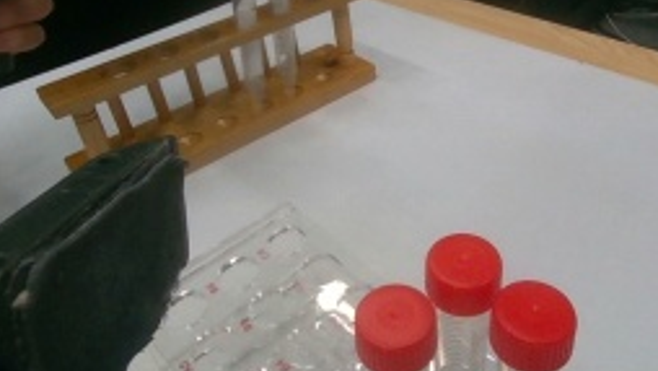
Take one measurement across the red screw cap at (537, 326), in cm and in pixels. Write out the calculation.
Actual size ≈ 2.0 cm
Edge pixels: (490, 326), (576, 326)
Size in the image = 576 - 490 = 86 px
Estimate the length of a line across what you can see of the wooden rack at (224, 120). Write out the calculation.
Actual size ≈ 21.7 cm
Edge pixels: (83, 140), (351, 41)
Size in the image = sqrt((351 - 83)^2 + (140 - 41)^2) = 286 px
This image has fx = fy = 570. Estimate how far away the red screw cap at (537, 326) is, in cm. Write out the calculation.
Distance = focal length * actual size / size in the image = 570 * 2.0 / 86 = 13.3 cm
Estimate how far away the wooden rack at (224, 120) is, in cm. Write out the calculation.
Distance = focal length * actual size / size in the image = 570 * 21.7 / 286 = 43.2 cm
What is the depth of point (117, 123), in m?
0.41
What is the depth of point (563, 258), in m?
0.32
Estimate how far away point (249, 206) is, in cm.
36.8
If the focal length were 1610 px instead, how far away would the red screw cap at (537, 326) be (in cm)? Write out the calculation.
Distance = focal length * actual size / size in the image = 1610 * 2.0 / 86 = 37.4 cm
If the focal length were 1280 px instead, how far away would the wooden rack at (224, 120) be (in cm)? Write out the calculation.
Distance = focal length * actual size / size in the image = 1280 * 21.7 / 286 = 97.1 cm
